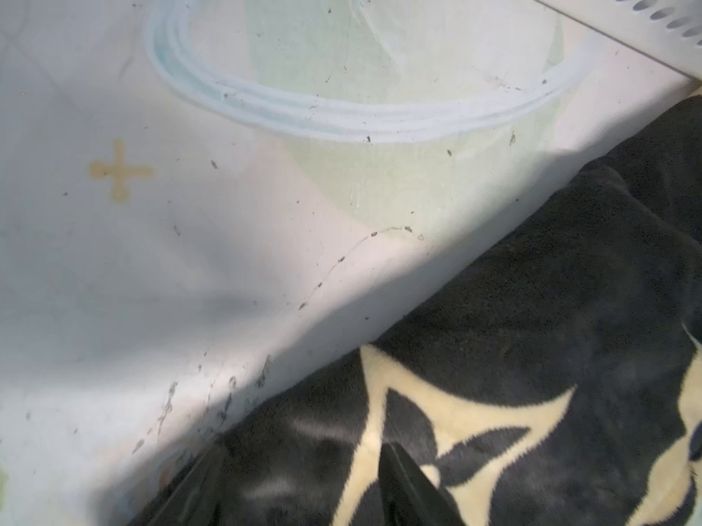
The camera sees the white perforated basket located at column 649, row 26 at a depth of 176 mm.
To face the white perforated basket head-on, the hand should translate 204 mm right and 132 mm up.
